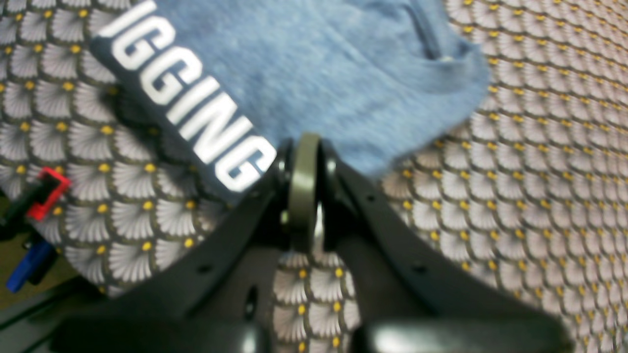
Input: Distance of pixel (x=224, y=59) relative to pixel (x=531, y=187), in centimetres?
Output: About 28.7 centimetres, straight-line.
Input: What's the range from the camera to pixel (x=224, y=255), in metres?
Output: The depth is 0.062 metres.
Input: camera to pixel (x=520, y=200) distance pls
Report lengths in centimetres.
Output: Estimated at 24.5 centimetres.
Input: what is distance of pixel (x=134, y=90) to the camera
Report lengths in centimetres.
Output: Depth: 17.5 centimetres.
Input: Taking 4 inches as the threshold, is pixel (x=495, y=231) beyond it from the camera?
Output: Yes.
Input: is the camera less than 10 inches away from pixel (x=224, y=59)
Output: Yes.
